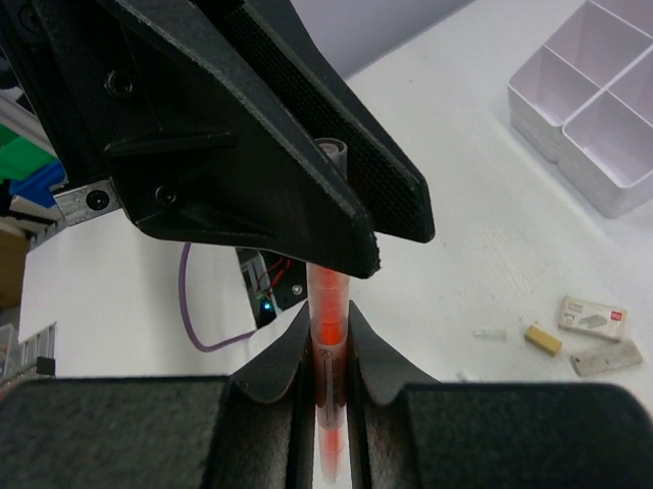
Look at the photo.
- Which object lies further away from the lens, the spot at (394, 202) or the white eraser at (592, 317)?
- The white eraser at (592, 317).
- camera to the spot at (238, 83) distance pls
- 7.3 centimeters.
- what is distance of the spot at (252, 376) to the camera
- 7.8 centimeters.
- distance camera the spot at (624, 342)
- 37.1 centimeters.
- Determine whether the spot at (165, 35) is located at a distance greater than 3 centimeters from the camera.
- Yep.
